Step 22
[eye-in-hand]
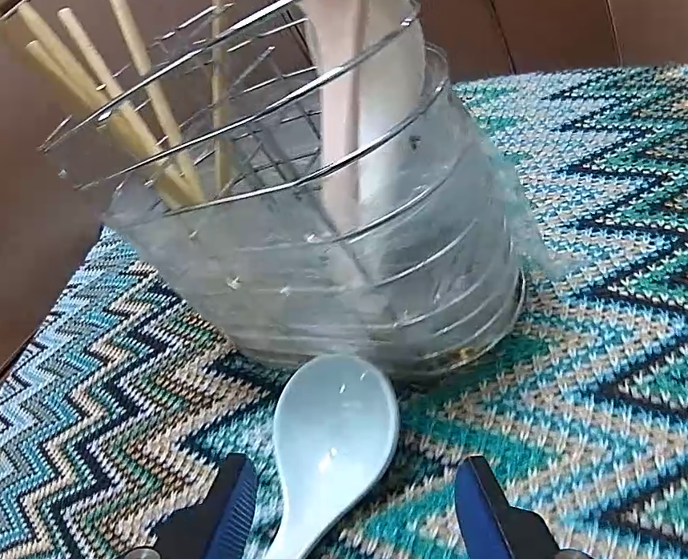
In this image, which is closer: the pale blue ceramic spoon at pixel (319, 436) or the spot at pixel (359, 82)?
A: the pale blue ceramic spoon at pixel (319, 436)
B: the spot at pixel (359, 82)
B
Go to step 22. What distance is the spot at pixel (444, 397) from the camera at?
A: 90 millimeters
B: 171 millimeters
B
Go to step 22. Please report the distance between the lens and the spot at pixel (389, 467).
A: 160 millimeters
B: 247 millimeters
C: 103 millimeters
A
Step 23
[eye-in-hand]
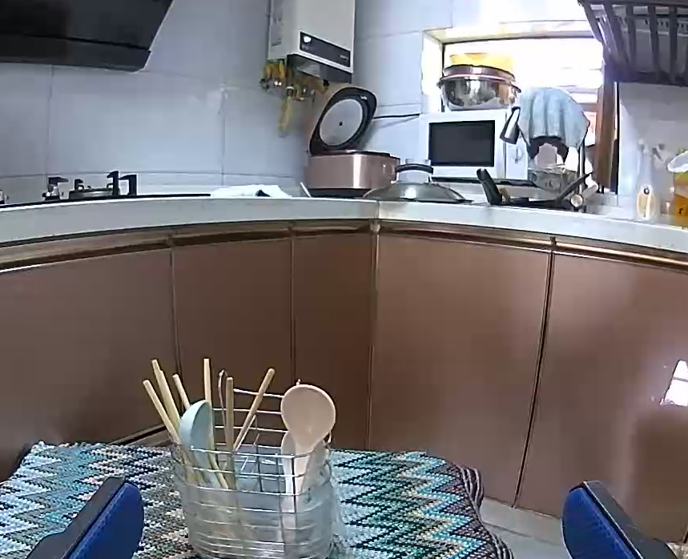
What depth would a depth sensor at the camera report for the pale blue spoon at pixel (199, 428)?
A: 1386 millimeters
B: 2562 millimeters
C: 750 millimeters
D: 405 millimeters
D
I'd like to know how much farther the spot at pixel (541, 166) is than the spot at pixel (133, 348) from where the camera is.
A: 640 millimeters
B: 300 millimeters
A
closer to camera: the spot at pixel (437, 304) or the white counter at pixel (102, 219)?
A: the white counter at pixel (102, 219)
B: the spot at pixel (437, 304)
A
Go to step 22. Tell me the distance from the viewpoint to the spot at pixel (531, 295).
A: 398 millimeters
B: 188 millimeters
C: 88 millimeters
B
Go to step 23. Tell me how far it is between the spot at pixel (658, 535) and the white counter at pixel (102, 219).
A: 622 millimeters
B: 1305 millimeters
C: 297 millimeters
B
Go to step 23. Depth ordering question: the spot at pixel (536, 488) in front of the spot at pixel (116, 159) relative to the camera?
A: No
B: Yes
B
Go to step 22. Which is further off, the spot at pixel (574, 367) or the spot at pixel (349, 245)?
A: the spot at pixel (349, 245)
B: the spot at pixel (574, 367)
B
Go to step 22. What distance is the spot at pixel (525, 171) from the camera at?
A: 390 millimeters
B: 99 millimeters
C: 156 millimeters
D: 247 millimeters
D
